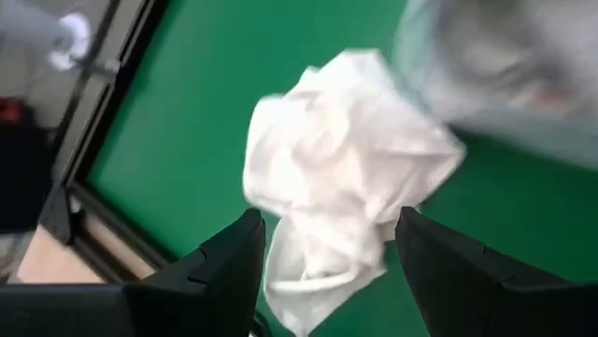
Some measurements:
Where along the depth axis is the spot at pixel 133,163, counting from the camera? 37.1 cm
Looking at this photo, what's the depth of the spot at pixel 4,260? 171.8 cm
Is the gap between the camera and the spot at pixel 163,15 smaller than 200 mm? no
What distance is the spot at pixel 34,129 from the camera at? 155.0 cm
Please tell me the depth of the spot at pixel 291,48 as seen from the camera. 30.9 cm
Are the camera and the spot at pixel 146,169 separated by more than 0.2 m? yes
